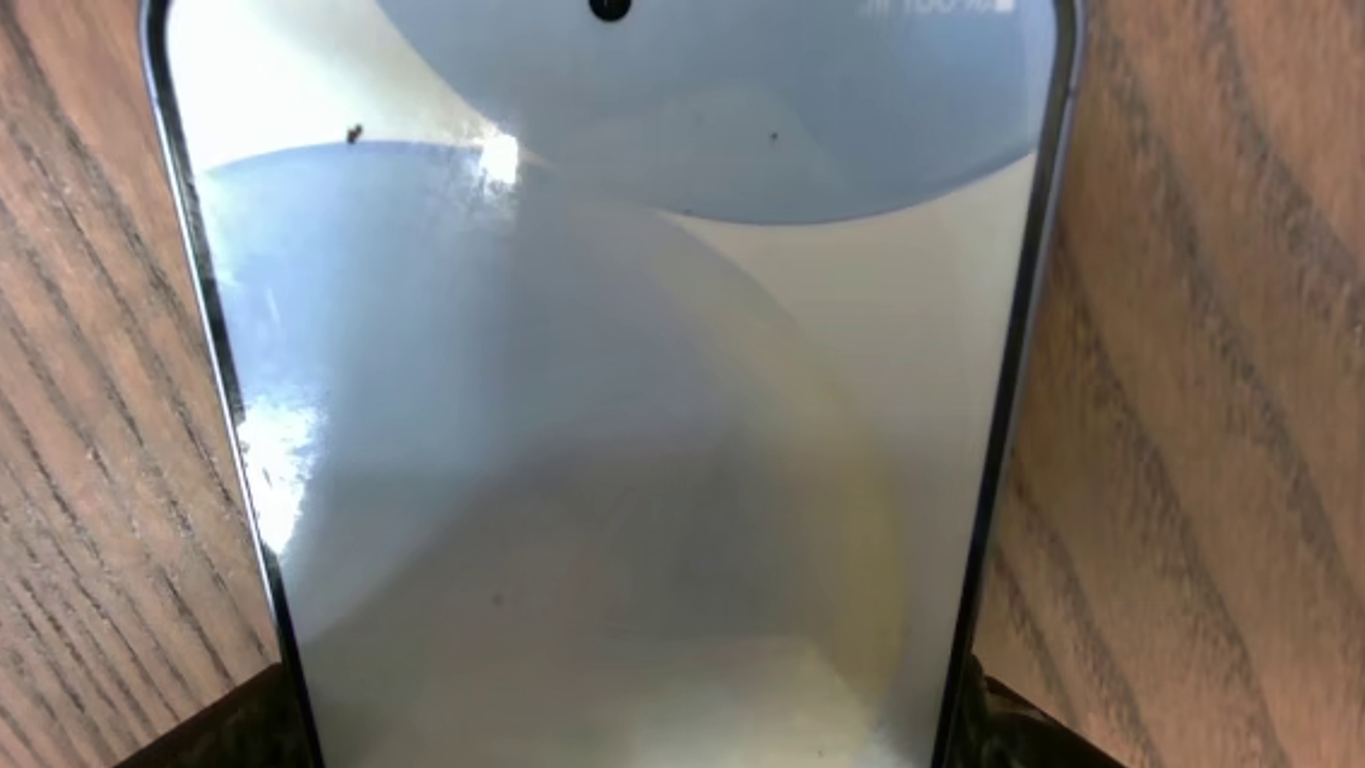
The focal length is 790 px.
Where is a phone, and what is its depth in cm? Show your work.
Position in the image: (622, 482)
Edge pixels: (237, 433), (1002, 433)
Apparent size = 1002 - 237 = 765 px
True size ≈ 6.9 cm
Distance = focal length × true size / apparent size = 790 × 6.9 / 765 = 7.1 cm
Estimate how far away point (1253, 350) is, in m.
0.082
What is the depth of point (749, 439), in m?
0.070
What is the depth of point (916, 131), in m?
0.060
